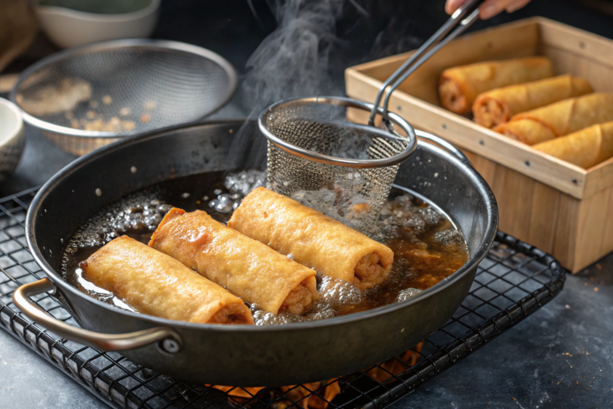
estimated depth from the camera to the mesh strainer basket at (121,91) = 815mm
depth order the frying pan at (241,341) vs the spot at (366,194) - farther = The spot at (366,194)
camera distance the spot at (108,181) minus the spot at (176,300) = 96mm
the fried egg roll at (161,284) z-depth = 488mm
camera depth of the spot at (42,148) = 742mm
